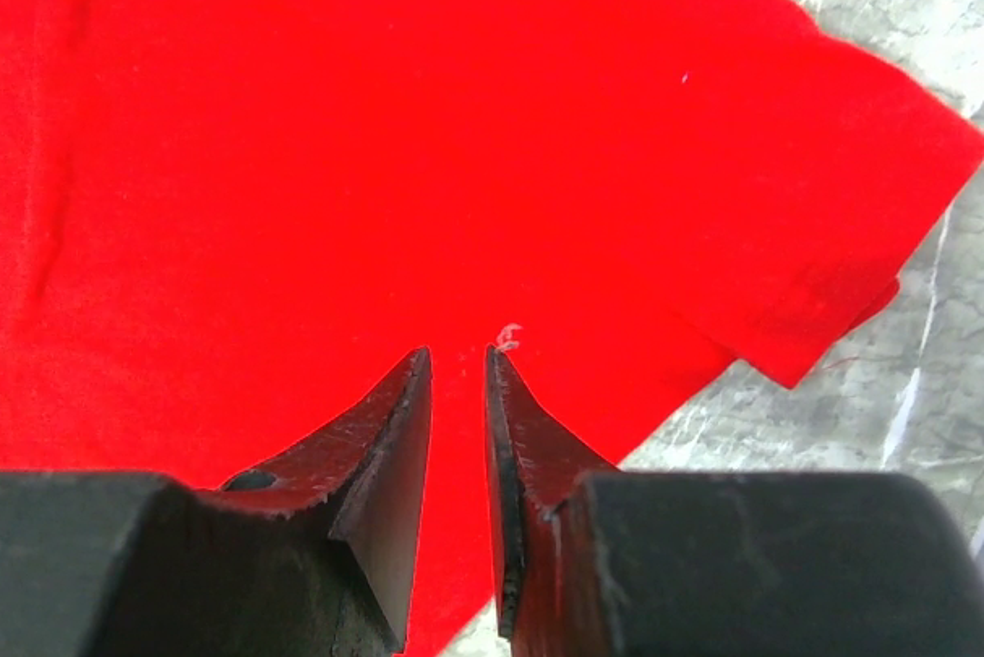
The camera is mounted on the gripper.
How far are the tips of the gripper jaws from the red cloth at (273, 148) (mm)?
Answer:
I estimate 125mm.
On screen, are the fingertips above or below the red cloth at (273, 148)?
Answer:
In the photo, the fingertips are below the red cloth at (273, 148).
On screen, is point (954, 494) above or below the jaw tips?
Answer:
Point (954, 494) appears below the jaw tips in the photo.
